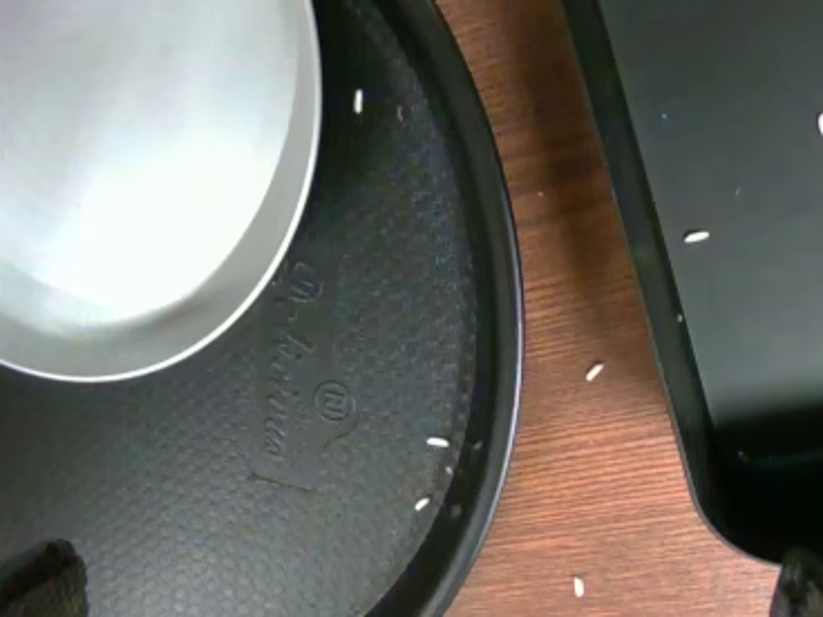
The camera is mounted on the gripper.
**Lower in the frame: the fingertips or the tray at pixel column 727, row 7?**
the fingertips

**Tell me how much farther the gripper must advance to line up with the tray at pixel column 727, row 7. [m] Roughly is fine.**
0.13 metres

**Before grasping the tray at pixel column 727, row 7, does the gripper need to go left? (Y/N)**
N

